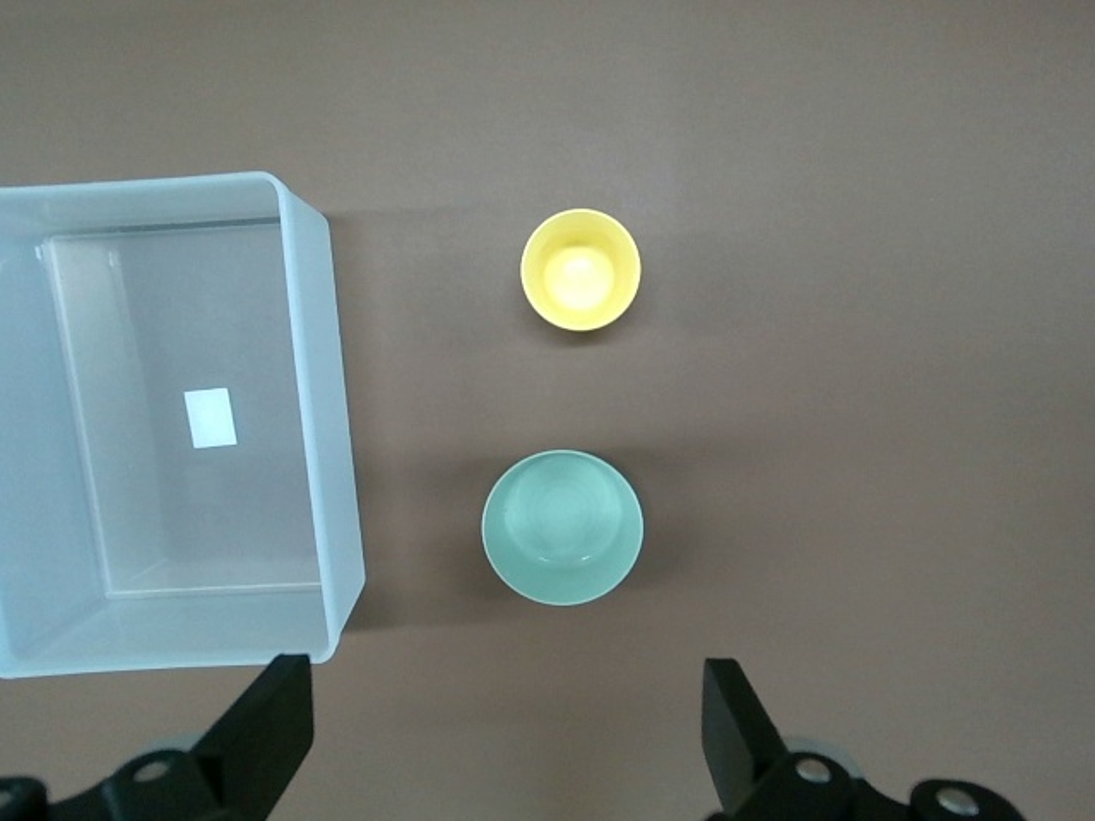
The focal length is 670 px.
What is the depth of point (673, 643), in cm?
55.4
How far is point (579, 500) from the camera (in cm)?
53.6
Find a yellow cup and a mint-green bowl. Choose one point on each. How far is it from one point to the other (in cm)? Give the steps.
Yellow cup: at (579, 260), depth ≈ 49.6 cm
Mint-green bowl: at (560, 513), depth ≈ 53.9 cm
Offset in the image plane ≈ 19.6 cm
Depth offset = 53.9 − 49.6 = 4.3 cm
Total distance = √(offset in the image plane² + depth offset²) = √(19.6² + 4.3²) = 20.1 cm
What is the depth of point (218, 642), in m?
0.473
